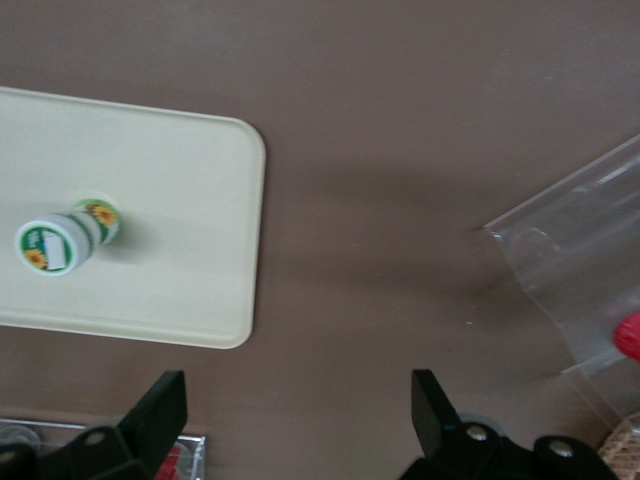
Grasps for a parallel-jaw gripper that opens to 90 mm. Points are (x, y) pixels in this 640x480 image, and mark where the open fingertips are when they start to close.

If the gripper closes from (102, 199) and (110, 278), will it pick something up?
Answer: No

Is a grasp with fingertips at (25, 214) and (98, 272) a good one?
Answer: Yes

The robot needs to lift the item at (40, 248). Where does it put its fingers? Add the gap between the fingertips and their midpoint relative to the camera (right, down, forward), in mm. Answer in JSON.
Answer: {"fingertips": [[41, 203], [93, 269]], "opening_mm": 76, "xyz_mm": [-246, -3, 366]}

